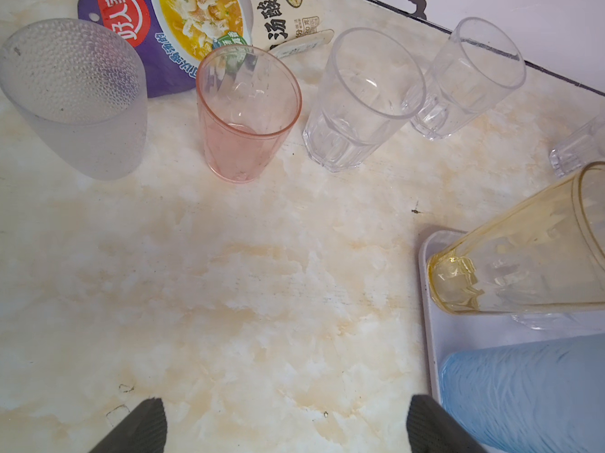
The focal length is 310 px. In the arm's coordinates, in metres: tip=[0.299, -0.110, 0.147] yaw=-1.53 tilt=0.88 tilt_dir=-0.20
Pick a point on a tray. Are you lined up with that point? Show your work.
Tray: at (453, 333)
Going straight down, the gripper lands at: (229, 393)
Error right in the picture ≈ 0.206 m
Error up in the picture ≈ 0.042 m
Picture right, in the arm's axes = (cos(yaw), sin(yaw)) = (cos(-1.53), sin(-1.53)) = (0.041, -0.999)
Picture up, in the arm's axes = (-sin(yaw), cos(yaw)) = (0.999, 0.041)
Move = error right × picture right + error up × picture up = 0.206 × (0.041, -0.999) + 0.042 × (0.999, 0.041) = (0.050, -0.204) m
Goal = tip + move = (0.299, -0.110) + (0.050, -0.204) = (0.349, -0.314) m
Distance to move = √(0.050² + (-0.204)²) = 0.210 m
Lined up (within 0.02 m)? 0.210 ≥ 0.02, so no
